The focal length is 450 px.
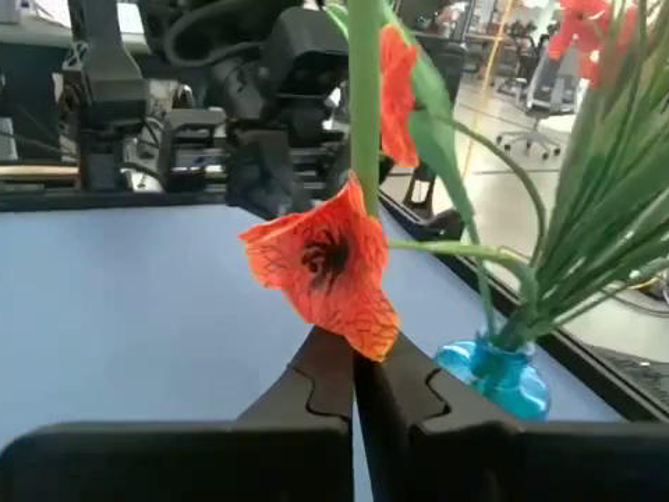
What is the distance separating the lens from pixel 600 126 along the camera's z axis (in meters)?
0.190

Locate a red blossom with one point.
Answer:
(325, 268)

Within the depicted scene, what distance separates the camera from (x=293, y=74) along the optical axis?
0.949ft

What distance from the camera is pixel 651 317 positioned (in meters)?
2.600

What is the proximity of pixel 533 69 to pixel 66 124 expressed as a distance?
4.897 meters

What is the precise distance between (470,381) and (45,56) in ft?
2.987

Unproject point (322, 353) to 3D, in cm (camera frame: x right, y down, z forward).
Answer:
(-0.2, 1.8, 8.0)

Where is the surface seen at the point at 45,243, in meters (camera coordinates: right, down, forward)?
(-0.303, -0.008, 0.456)

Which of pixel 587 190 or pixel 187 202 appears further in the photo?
pixel 187 202

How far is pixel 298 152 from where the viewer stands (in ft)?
1.013

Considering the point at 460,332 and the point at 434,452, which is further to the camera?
the point at 460,332

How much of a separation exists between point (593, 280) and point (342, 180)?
171 millimetres

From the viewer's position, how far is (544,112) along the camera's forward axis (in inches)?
182.34

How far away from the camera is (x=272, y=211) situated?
0.929ft

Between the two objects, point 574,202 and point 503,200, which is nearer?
point 574,202

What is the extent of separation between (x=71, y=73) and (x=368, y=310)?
53.2 cm

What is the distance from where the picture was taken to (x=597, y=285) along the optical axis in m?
0.204

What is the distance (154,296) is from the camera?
0.410 meters
